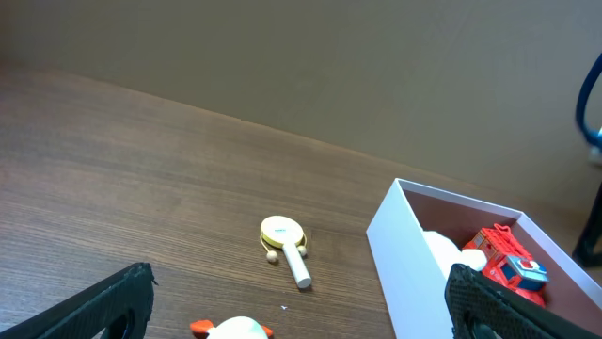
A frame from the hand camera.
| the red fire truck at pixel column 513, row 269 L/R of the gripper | right |
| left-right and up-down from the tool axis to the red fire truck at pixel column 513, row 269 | right 0.235 m, then down 0.175 m |
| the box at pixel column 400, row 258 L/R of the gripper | right |
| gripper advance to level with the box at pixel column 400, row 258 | 0.172 m |
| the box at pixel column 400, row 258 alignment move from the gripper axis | right 0.102 m, then down 0.148 m |
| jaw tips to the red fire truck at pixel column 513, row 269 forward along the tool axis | 0.182 m |
